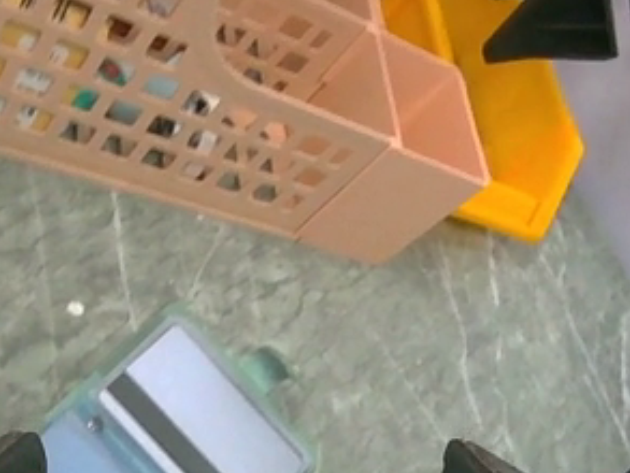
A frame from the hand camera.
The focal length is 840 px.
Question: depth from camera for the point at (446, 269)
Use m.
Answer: 0.550 m.

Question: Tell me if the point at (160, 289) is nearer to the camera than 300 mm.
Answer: No.

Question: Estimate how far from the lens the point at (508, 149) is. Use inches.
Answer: 24.1 in.

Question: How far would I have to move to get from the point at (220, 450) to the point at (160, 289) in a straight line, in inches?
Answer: 3.5 in.

